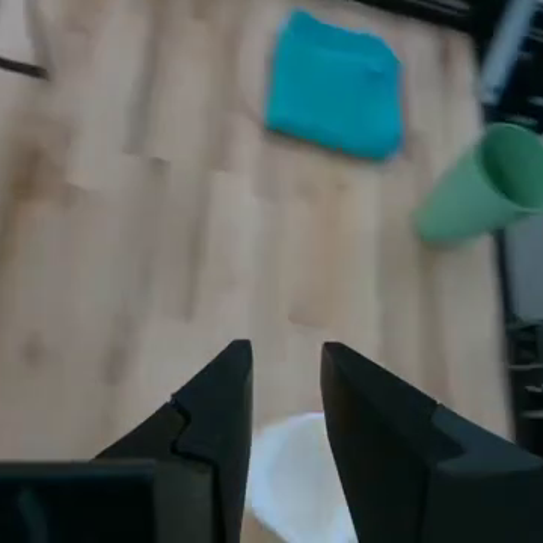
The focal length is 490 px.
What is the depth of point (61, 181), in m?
0.46
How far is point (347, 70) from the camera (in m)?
0.57
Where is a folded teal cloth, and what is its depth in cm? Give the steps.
Position in the image: (331, 86)
Edges: (271, 65), (402, 107)
Size in pixels = √((402 - 271)² + (107 - 65)²) = 138 px
Real size ≈ 16.3 cm
Depth = focal length · real size / size in pixels = 490 · 16.3 / 138 = 57.9 cm
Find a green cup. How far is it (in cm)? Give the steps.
Position in the image: (487, 190)
Edges: (469, 150), (498, 228)
Size in pixels = √((498 - 469)² + (228 - 150)²) = 83 px
Real size ≈ 8.3 cm
Depth = focal length · real size / size in pixels = 490 · 8.3 / 83 = 49.0 cm
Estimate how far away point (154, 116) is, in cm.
50.4
